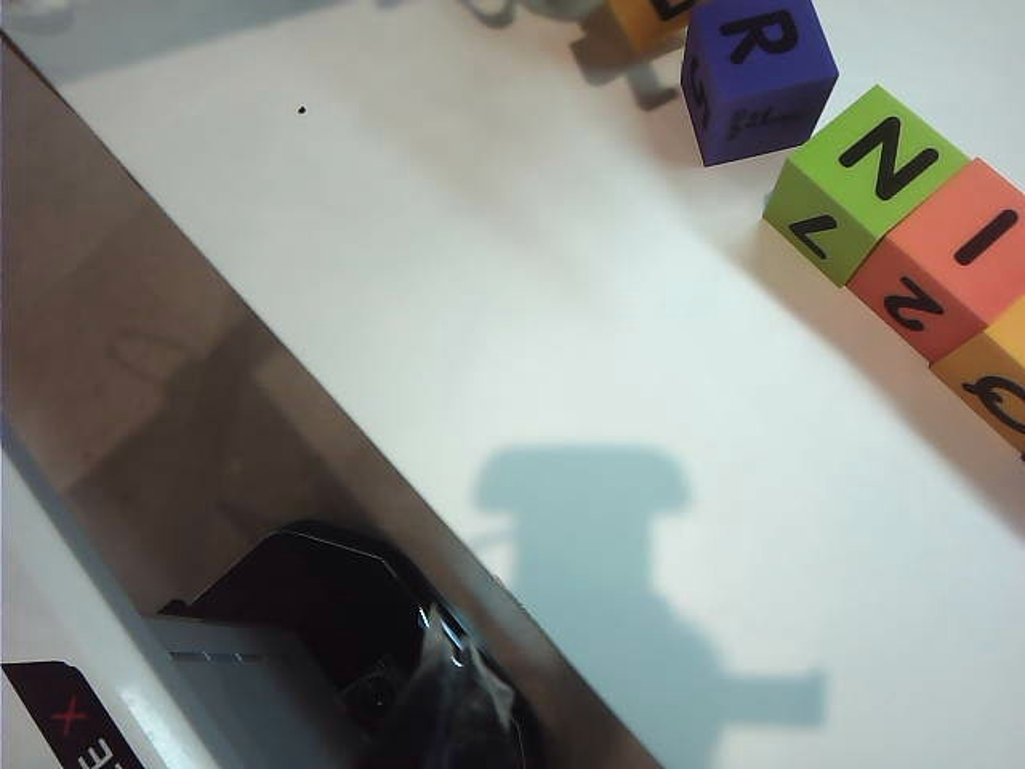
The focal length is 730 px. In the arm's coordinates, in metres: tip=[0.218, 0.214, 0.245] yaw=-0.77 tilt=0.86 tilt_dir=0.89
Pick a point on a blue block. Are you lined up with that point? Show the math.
Blue block: at (759, 72)
Where the gripper would land, going straight down: (554, 632)
Error right in the image ≈ 0.088 m
Error up in the image ≈ 0.228 m
Image right, in the arm's axes = (cos(yaw), sin(yaw)) = (cos(-0.77), sin(-0.77)) = (0.718, -0.696)
Image up, in the arm's axes = (-sin(yaw), cos(yaw)) = (0.696, 0.718)
Move = error right * image right + error up * image up = 0.088 * (0.718, -0.696) + 0.228 * (0.696, 0.718) = (0.222, 0.102) m
New position = tip + move = (0.218, 0.214) + (0.222, 0.102) = (0.440, 0.316) m
Length of the move = sqrt(0.222^2 + 0.102^2) = 0.244 m
Lined up (within 0.02 m)? 0.244 >= 0.02, so no
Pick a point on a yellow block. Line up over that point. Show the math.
Yellow block: at (984, 369)
Where the gripper would land, going straight down: (554, 632)
Error right in the image ≈ 0.170 m
Error up in the image ≈ 0.103 m
Image right, in the arm's axes = (cos(yaw), sin(yaw)) = (cos(-0.77), sin(-0.77)) = (0.718, -0.696)
Image up, in the arm's axes = (-sin(yaw), cos(yaw)) = (0.696, 0.718)
Move = error right * image right + error up * image up = 0.170 * (0.718, -0.696) + 0.103 * (0.696, 0.718) = (0.194, -0.044) m
New position = tip + move = (0.218, 0.214) + (0.194, -0.044) = (0.412, 0.170) m
Length of the move = sqrt(0.194^2 + (-0.044)^2) = 0.199 m
Lined up before the move (within 0.02 m)? 0.199 >= 0.02, so no
